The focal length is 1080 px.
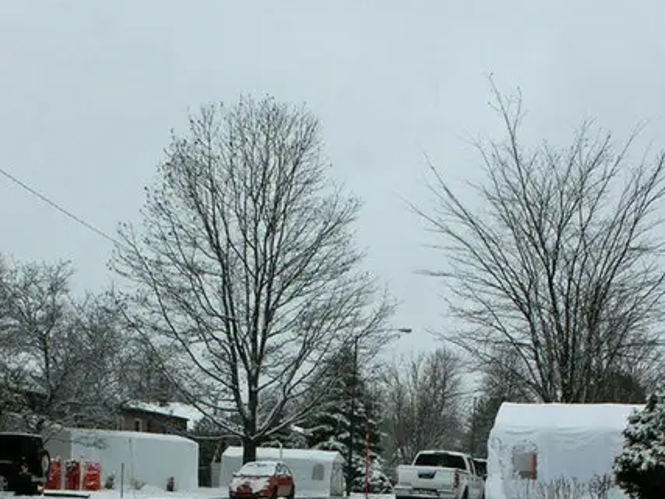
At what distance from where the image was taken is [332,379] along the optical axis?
167 ft

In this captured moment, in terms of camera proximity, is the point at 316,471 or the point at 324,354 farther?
the point at 316,471

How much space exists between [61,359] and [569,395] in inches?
930

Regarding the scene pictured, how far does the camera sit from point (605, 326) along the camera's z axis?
125 feet

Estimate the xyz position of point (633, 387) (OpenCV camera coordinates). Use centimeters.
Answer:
(1507, 692, 5438)

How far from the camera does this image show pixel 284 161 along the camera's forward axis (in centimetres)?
4998

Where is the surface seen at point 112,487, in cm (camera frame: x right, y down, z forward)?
(-973, 1053, 4727)

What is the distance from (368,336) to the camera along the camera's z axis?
50747 mm

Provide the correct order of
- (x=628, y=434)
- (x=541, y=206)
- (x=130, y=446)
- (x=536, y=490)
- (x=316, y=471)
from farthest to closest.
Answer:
(x=316, y=471)
(x=130, y=446)
(x=541, y=206)
(x=536, y=490)
(x=628, y=434)

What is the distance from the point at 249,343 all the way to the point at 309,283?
4.00 m

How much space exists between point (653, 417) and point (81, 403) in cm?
3335

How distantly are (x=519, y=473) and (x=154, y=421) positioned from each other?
45.5 meters

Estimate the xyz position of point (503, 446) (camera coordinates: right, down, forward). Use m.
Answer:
(5.14, 5.92, 32.41)

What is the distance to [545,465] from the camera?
31835mm

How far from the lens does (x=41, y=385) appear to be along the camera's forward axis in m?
47.7

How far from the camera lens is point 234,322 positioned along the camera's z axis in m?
49.4

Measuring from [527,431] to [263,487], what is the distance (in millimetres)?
12196

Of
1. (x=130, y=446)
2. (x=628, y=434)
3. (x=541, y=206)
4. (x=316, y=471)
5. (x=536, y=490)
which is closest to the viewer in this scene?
(x=628, y=434)

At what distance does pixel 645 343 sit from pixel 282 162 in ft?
64.5

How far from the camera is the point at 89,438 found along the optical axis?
47.2m

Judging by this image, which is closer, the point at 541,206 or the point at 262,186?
the point at 541,206

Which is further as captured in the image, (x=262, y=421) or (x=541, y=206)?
(x=262, y=421)

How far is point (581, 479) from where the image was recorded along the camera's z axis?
31344 mm
